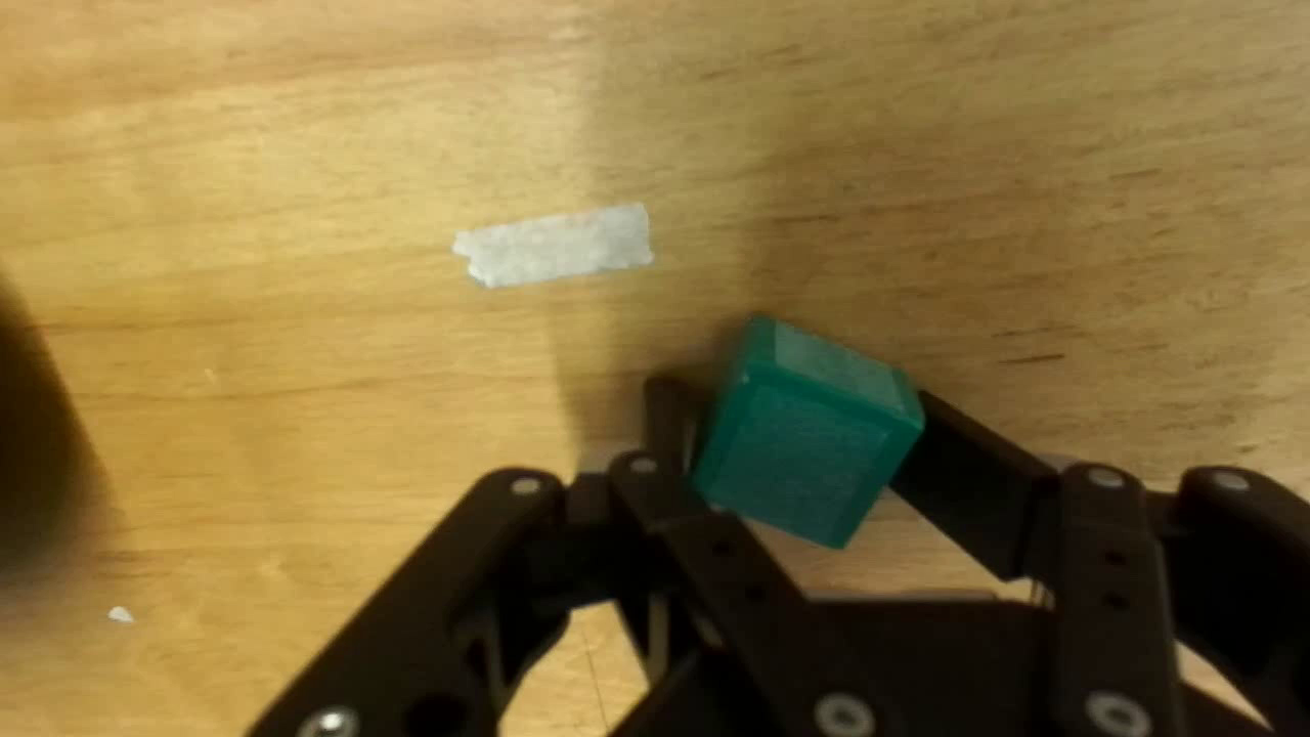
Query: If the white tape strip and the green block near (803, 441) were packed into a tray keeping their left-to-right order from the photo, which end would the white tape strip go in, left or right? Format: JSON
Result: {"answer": "left"}
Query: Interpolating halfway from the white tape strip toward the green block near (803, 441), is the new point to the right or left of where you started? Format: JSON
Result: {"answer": "right"}
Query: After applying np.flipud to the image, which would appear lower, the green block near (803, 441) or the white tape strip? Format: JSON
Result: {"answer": "the white tape strip"}
